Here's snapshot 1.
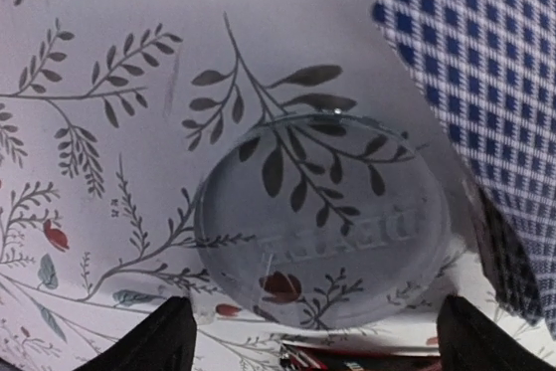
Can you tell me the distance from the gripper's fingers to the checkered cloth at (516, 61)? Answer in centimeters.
8.8 cm
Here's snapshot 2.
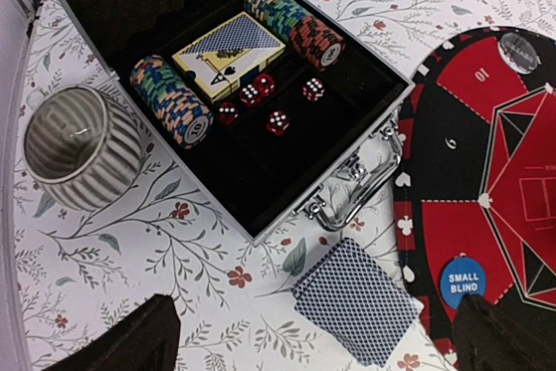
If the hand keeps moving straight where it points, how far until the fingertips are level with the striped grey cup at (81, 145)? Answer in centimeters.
18.6 cm
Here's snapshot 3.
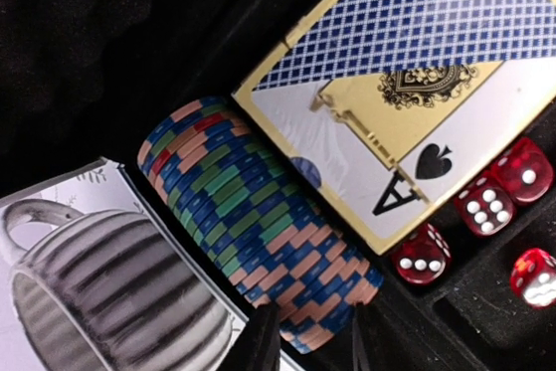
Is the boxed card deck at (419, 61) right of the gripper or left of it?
Right
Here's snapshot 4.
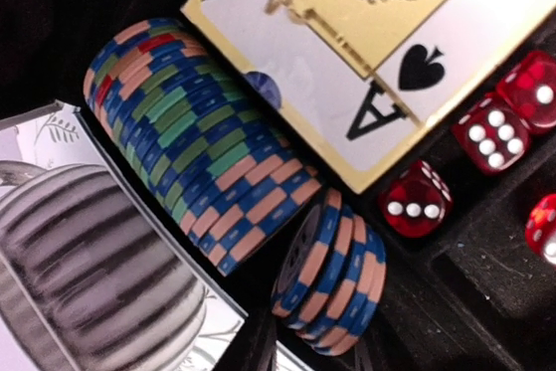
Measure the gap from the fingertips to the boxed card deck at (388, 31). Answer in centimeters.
8.2 cm
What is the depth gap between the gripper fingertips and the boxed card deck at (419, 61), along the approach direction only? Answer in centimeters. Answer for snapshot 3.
2.4 cm
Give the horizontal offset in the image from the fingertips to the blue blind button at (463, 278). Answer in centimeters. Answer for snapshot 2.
Right by 13.1 cm
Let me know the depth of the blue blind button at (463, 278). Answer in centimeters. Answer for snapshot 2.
26.9 cm
